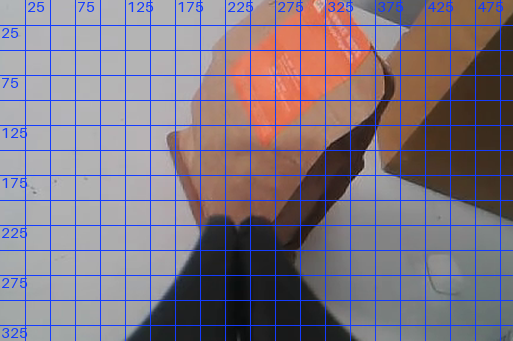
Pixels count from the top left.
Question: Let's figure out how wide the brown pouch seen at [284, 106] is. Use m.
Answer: 0.126 m.

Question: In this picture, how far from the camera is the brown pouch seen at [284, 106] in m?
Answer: 0.338 m.

